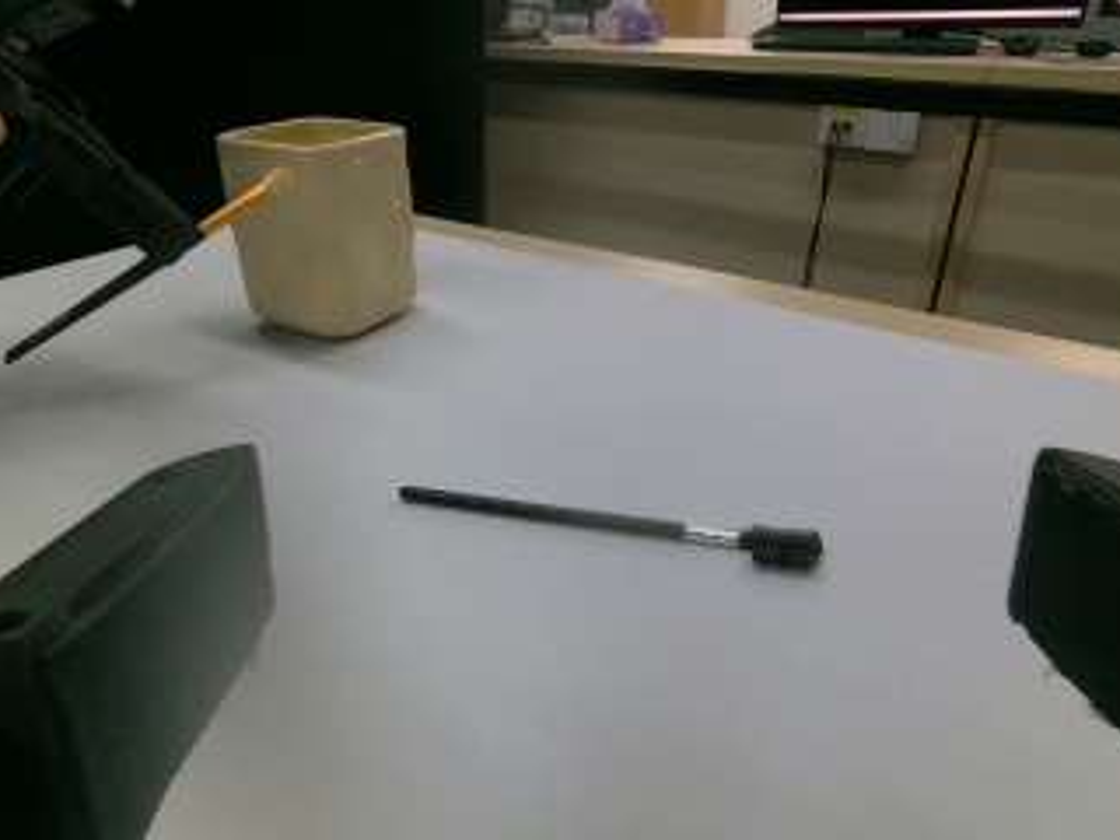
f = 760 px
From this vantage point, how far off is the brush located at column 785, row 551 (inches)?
Maybe 10.7 in.

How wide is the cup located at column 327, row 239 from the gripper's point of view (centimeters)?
About 9.9 cm across.

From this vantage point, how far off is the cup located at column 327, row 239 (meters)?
0.407 m from the camera.

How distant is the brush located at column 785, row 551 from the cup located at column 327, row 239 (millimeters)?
They're about 286 mm apart.

